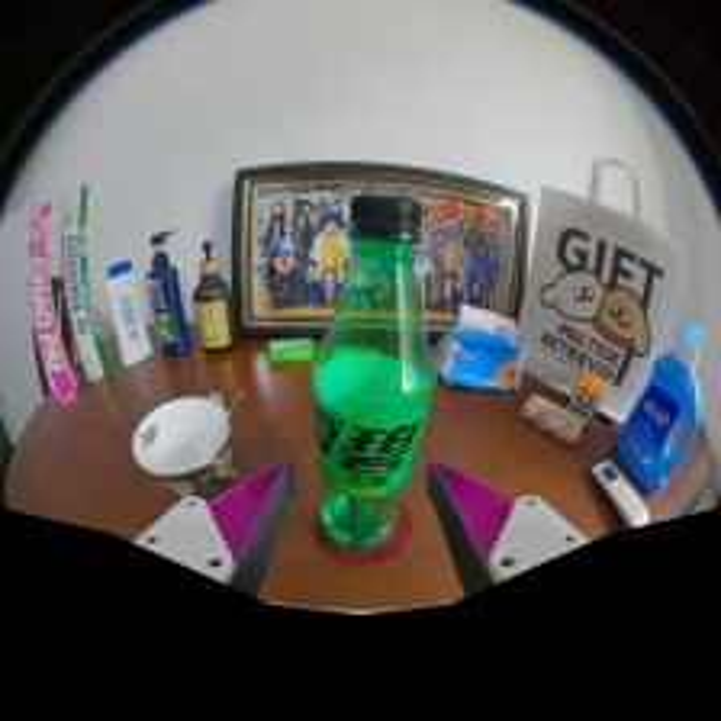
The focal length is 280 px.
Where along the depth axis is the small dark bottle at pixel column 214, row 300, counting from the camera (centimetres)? 44.4
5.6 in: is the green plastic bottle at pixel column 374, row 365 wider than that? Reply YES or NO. NO
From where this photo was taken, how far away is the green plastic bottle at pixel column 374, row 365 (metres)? 0.117
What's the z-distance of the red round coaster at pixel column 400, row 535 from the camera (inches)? 8.4
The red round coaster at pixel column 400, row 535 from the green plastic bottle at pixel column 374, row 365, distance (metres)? 0.185
